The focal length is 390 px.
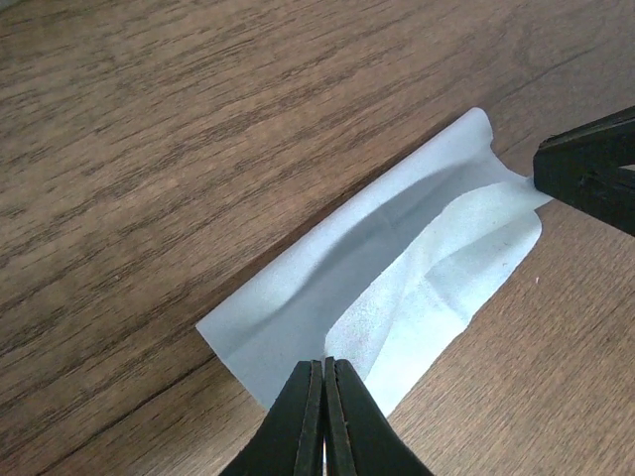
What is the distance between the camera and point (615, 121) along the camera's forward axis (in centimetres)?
11.6

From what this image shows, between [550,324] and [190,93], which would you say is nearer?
[190,93]

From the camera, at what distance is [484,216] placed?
0.501 feet

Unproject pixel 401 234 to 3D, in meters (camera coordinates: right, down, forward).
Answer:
(0.030, -0.003, 0.145)

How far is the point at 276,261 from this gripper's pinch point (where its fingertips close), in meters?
0.05

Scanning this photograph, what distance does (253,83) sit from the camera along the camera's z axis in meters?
0.14

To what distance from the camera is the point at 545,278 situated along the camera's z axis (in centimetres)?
17.0

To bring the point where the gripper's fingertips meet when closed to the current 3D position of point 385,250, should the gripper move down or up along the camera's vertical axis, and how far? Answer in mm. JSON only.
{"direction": "up", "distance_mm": 31}

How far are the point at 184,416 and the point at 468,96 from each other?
16.3cm

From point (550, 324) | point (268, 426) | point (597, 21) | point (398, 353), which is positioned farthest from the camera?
point (597, 21)

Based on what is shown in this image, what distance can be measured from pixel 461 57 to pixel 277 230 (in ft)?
0.37

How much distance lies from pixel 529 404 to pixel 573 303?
0.05 metres

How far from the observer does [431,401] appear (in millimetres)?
146

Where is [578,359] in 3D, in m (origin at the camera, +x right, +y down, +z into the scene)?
(0.115, 0.053, 0.172)

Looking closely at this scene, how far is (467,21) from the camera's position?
0.17m

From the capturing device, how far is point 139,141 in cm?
12.0

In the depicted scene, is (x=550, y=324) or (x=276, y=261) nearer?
(x=276, y=261)

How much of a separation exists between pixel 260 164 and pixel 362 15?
75 mm

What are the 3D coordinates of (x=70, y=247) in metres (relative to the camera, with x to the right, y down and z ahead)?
(-0.073, 0.002, 0.111)

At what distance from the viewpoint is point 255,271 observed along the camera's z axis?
5.06 inches

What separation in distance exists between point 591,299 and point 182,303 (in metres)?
0.18

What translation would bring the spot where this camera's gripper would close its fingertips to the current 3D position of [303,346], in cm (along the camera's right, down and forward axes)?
(-0.7, 0.1, 3.6)

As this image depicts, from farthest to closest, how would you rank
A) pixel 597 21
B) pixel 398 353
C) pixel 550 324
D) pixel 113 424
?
1. pixel 597 21
2. pixel 550 324
3. pixel 398 353
4. pixel 113 424

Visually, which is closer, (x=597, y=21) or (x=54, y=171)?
(x=54, y=171)

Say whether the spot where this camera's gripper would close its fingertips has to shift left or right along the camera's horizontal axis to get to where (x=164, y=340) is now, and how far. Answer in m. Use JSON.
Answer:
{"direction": "left", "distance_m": 0.048}

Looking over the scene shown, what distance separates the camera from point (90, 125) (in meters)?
0.12

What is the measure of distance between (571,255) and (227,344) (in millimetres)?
156
